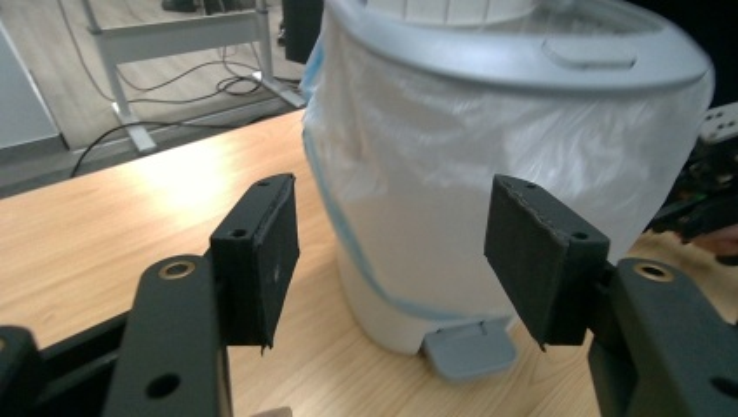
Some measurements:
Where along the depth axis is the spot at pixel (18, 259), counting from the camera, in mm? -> approximately 358 millimeters
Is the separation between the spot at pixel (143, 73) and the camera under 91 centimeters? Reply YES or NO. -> NO
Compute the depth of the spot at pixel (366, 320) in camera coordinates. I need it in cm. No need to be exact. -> approximately 32 centimeters
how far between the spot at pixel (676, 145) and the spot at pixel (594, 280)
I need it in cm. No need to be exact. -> approximately 15 centimeters
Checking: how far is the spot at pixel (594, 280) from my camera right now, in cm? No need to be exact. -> approximately 8 centimeters
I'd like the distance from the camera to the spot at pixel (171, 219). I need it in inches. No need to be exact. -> approximately 16 inches
